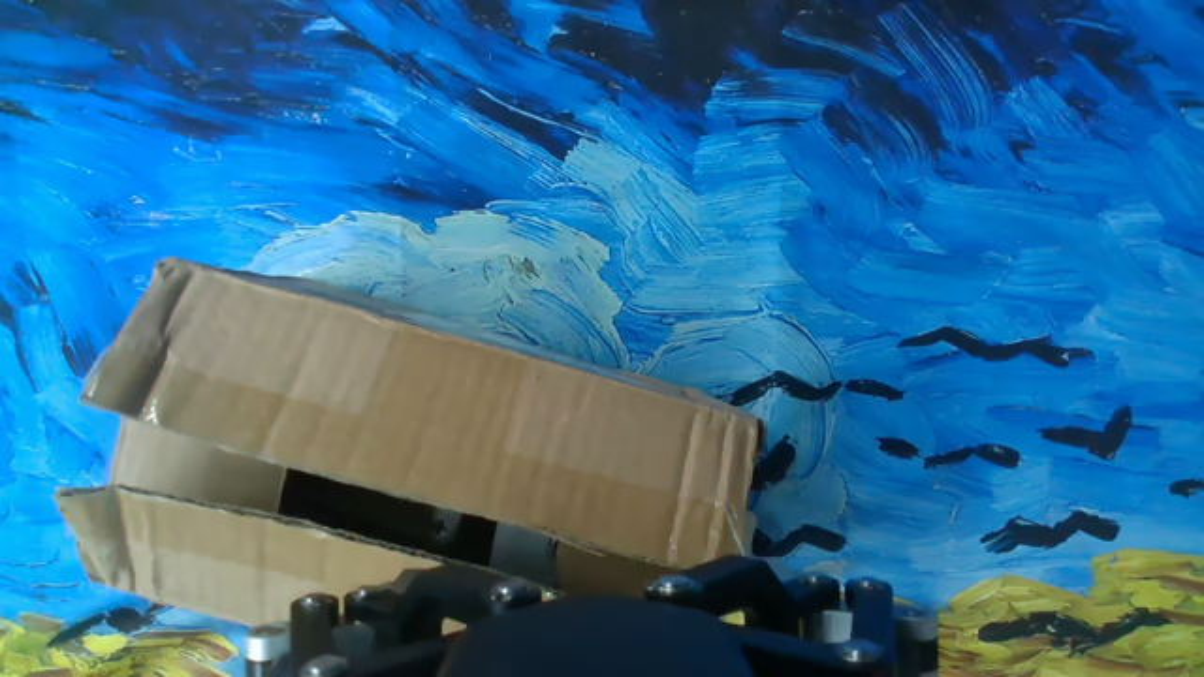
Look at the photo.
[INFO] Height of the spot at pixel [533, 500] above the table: 16 cm
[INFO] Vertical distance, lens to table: 42 cm
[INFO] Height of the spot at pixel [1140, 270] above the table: 0 cm
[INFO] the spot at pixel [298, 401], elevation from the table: 15 cm
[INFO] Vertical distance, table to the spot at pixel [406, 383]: 15 cm
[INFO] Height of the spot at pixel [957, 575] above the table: 0 cm
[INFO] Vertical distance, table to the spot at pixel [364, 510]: 8 cm
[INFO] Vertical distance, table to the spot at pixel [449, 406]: 15 cm
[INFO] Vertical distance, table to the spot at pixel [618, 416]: 14 cm
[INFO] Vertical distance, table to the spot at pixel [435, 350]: 14 cm
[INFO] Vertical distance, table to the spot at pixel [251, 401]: 16 cm
